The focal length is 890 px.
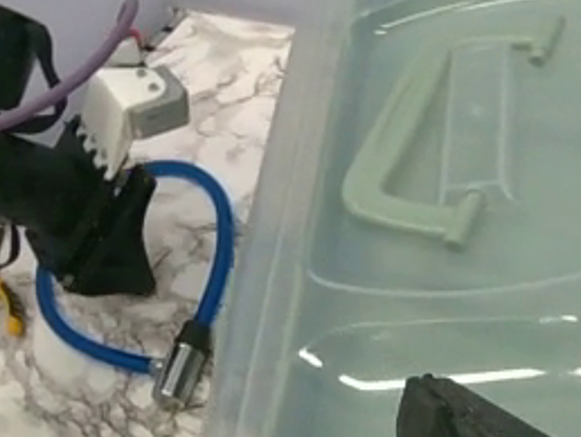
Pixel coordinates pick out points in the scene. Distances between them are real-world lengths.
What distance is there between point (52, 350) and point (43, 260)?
109mm

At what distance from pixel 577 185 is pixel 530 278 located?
0.144ft

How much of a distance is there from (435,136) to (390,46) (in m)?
0.07

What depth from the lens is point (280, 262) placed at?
351mm

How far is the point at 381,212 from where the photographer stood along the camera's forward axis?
35.2cm

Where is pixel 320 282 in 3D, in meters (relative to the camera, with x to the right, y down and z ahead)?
(0.011, 0.025, 0.338)

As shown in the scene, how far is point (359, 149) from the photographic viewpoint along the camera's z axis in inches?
15.04

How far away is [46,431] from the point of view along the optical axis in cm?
61.7

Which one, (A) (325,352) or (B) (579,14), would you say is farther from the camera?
(B) (579,14)

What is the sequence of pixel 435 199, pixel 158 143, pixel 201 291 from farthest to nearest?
1. pixel 158 143
2. pixel 201 291
3. pixel 435 199

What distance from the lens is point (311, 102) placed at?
0.42 m

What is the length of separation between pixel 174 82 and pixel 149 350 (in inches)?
7.81

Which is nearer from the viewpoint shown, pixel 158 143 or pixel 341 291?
pixel 341 291

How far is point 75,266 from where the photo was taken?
1.915ft

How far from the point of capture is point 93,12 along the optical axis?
90.2cm

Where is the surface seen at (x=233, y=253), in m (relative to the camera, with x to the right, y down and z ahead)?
(-0.044, 0.027, 0.667)

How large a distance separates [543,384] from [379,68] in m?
0.18

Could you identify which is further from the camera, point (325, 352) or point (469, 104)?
point (469, 104)

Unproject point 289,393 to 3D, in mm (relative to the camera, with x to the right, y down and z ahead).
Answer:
(-1, 61, 307)

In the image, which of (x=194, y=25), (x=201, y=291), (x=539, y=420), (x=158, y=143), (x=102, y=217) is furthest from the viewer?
(x=194, y=25)

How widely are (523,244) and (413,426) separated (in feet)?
0.60

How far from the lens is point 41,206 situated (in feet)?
1.76

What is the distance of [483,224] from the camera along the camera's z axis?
1.097 feet
